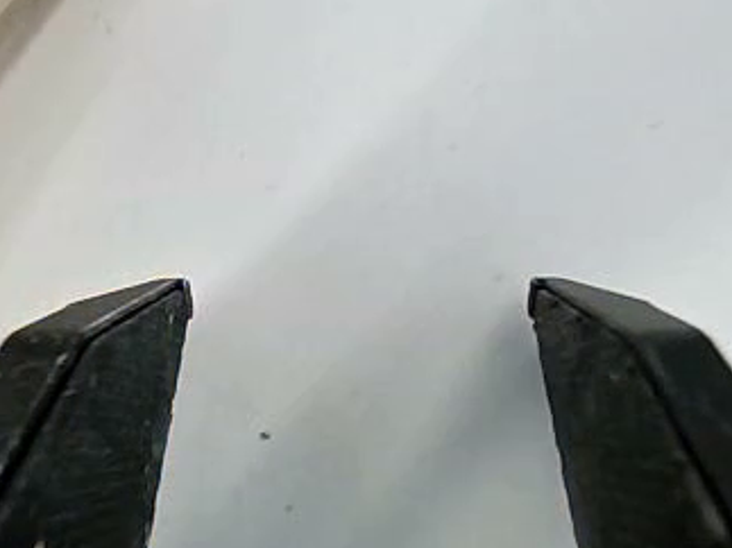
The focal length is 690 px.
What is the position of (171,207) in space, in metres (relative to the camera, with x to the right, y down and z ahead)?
(-0.036, -0.012, 0.128)

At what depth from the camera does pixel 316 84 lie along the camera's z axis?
0.425ft

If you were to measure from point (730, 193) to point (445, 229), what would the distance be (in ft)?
0.143

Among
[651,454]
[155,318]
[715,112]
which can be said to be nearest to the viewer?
[651,454]

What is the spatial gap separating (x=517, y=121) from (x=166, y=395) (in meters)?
0.072

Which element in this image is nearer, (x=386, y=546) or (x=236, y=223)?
(x=386, y=546)

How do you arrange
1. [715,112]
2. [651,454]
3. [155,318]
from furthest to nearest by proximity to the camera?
[715,112] > [155,318] > [651,454]

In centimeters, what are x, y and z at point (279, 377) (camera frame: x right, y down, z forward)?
(-1.4, 1.7, 11.2)

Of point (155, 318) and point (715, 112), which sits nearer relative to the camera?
point (155, 318)

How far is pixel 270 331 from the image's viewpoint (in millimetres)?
116

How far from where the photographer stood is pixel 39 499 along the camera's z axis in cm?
6.1

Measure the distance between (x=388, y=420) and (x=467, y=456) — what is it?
13 mm

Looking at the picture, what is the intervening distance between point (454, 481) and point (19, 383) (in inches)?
2.36

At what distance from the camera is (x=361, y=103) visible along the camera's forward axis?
126mm

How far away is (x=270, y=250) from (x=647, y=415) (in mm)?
72

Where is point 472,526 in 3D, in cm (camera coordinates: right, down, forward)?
(1.5, 3.5, 9.7)

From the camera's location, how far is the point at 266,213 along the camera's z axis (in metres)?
0.123

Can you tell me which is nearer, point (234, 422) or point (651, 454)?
point (651, 454)

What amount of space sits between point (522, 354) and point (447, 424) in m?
0.016

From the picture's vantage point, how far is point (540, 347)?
9.0 cm

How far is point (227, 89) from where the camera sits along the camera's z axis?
0.134 m

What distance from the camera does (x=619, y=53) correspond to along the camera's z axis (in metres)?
0.116

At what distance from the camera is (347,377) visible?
109 millimetres
